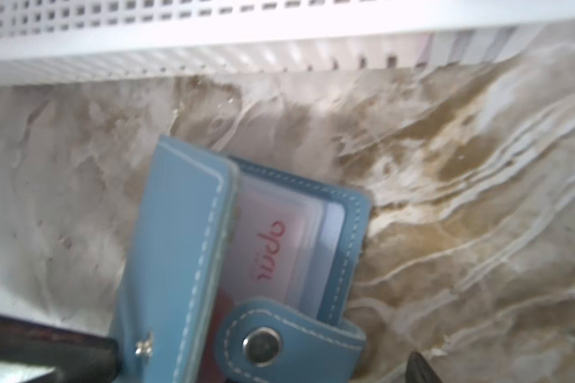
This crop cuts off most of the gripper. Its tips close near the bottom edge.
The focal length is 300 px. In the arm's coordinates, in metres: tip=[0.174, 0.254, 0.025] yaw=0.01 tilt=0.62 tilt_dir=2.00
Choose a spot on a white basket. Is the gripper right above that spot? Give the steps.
White basket: pixel (31, 9)
Where the gripper would land: (328, 371)
Gap right in the image: about -0.154 m
Gap up in the image: about 0.145 m
Image right, in the arm's axes = (cos(yaw), sin(yaw)) = (cos(0.01), sin(0.01)) = (1.000, 0.010)
Image up, in the arm's axes = (-sin(yaw), cos(yaw)) = (-0.010, 1.000)
Move = gap right * image right + gap up * image up = -0.154 * (1.000, 0.010) + 0.145 * (-0.010, 1.000) = (-0.155, 0.143) m
Target = tip + move = (0.174, 0.254) + (-0.155, 0.143) = (0.019, 0.397) m
Distance to move = sqrt((-0.155)^2 + 0.143^2) = 0.211 m
Lined up (within 0.02 m)? 0.211 >= 0.02, so no
